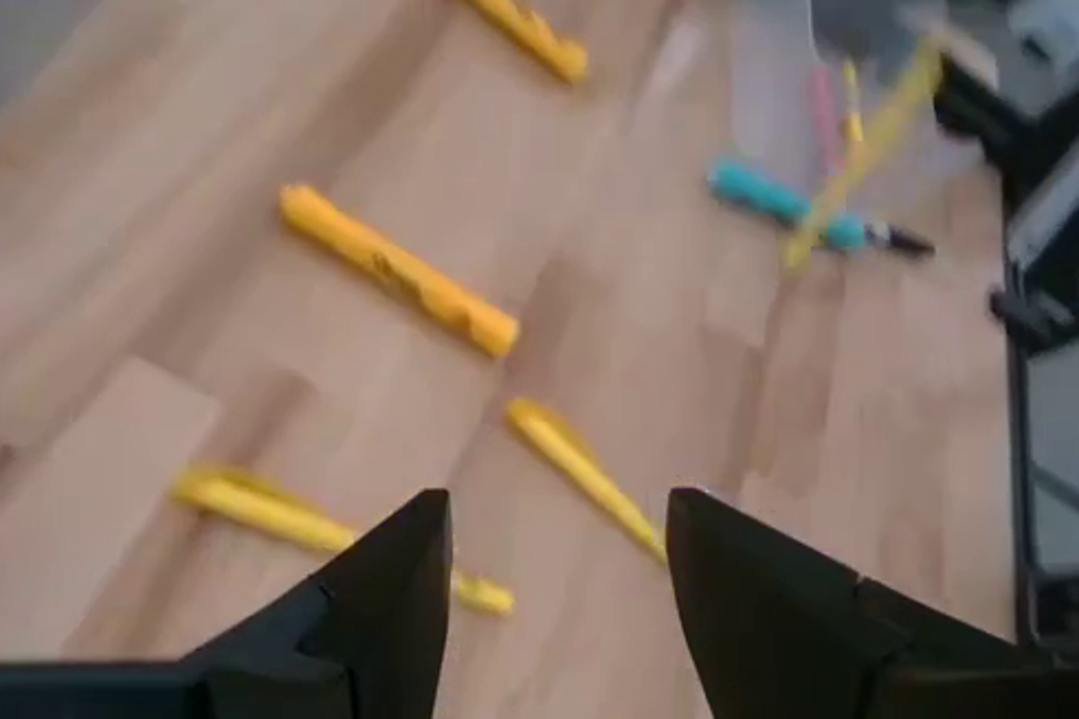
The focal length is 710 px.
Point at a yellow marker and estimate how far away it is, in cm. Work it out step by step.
Pixel: (398, 271)
Edges: (281, 195), (512, 344)
Apparent size = sqrt((512 - 281)**2 + (344 - 195)**2) = 275 px
Real size ~ 12.1 cm
Distance = focal length * real size / apparent size = 710 * 12.1 / 275 = 31.2 cm
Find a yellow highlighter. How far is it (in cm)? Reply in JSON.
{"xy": [227, 493], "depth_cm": 25.6}
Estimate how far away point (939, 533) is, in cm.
41.0
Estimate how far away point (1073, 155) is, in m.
0.572
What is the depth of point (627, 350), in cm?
37.1
